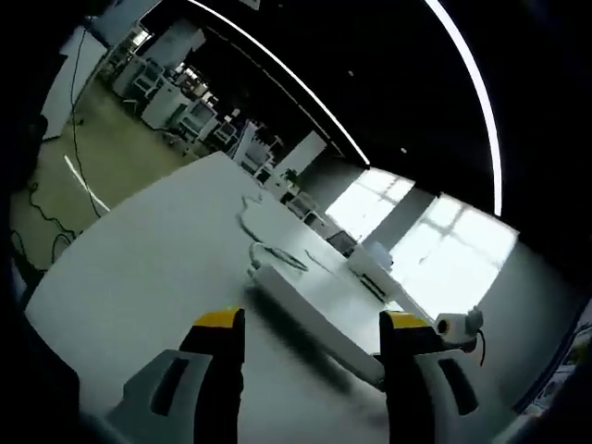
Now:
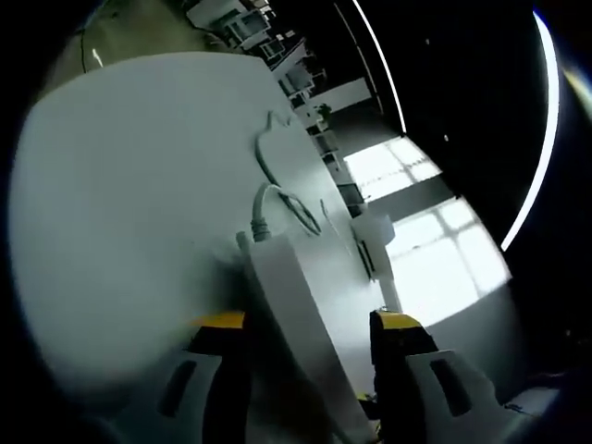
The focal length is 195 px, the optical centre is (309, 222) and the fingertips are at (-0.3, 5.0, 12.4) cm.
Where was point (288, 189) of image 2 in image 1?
[272, 245]
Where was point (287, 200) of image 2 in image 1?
[272, 251]
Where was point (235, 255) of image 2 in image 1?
[249, 281]
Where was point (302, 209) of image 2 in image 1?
[287, 256]
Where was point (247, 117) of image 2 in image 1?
[227, 203]
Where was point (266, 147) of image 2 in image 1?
[246, 219]
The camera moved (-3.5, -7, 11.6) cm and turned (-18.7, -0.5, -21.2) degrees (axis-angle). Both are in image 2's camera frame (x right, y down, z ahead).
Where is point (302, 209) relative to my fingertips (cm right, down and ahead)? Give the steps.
In image 1: (287, 256)
Lens distortion: small
With the camera's turn undone = (287, 256) rotated by (18.7, 0.5, 21.2) degrees = (290, 183)
Disparity in y = 183 - 209 = -26 px
Pixels from centre = 183 - 222 = -39 px
Depth = (focal length * move down - pixels from centre * move ahead) / disparity = (195 * (-7) - (-39) * 11.6) / (-26) = (-1365 - (-452.4)) / (-26) = -912.6 / (-26) = 35.1 cm
Right of the camera = (x - centre x) * depth / focal length = (302 - 309) * 35.1 / 195 = -1.3 cm
Down from the camera = (y - centre y) * depth / focal length = (209 - 222) * 35.1 / 195 = -2.3 cm
From the fingertips = (right, down, depth) - fingertips = (-1.3, -2.3, 35.1) - (-0.3, 5.0, 12.4) = (-1.0, -7.3, 22.7) cm
Between the fingers? no
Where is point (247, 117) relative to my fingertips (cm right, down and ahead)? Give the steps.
In image 1: (227, 203)
Lens distortion: too large to triangulate
Depth ≈ 26.0 cm
Right of the camera ≈ -9.6 cm
Down from the camera ≈ -16.2 cm
From the fingertips = (right, down, depth) - fingertips = (-9.6, -16.2, 26.0) - (-0.3, 5.0, 12.4) = (-9.3, -21.2, 13.6) cm
Between the fingers? no
